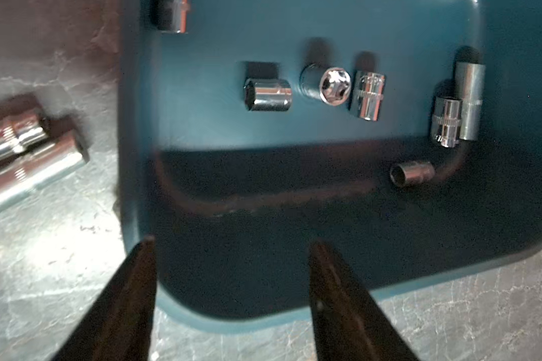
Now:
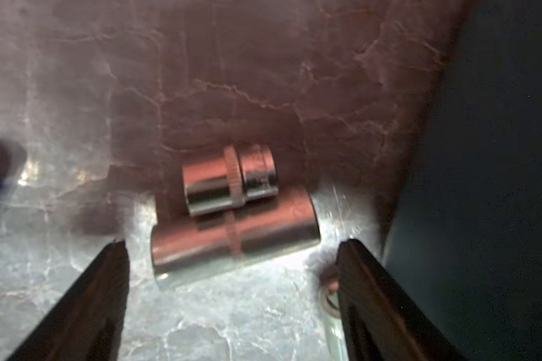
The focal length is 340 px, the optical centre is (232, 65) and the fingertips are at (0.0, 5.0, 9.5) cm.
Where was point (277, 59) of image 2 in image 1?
[35, 52]
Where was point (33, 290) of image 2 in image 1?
out of view
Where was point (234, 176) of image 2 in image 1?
[10, 134]
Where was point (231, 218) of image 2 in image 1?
[20, 162]
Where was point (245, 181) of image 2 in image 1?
[19, 136]
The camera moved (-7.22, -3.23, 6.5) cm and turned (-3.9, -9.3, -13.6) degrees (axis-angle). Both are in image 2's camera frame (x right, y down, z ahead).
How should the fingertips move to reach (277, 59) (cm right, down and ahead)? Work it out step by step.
Match in image 1: (35, 52)
Lens distortion: small
Without the rotation = (35, 52) rotated by (3.9, 9.3, 13.6) degrees = (112, -6)
Shift in x = 112 - 277 = -165 px
Pixels from centre = 112 - 232 = -120 px
Depth = (focal length * move right - pixels from centre * move ahead) / shift = (340 * (-7.22) - (-120) * 6.5) / (-165) = (-2454.8 - (-780)) / (-165) = -1674.8 / (-165) = 10.2 cm
Right of the camera = (x - centre x) * depth / focal length = (277 - 232) * 10.2 / 340 = 1.3 cm
Down from the camera = (y - centre y) * depth / focal length = (59 - 65) * 10.2 / 340 = -0.2 cm
Offset = (right, down, depth) - fingertips = (1.3, -0.2, 10.2) - (0.0, 5.0, 9.5) = (1.3, -5.2, 0.7) cm
Would closing now pinch that exact spot? no
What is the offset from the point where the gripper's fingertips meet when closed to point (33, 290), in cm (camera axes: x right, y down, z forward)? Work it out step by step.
Match in image 1: out of view, so can't triangulate
Depth ~ 10.6 cm
Right of the camera ~ -6.2 cm
Down from the camera ~ 6.6 cm
Offset = (right, down, depth) - fingertips = (-6.2, 6.6, 10.6) - (0.0, 5.0, 9.5) = (-6.2, 1.6, 1.1) cm
Would closing now pinch that exact spot? no
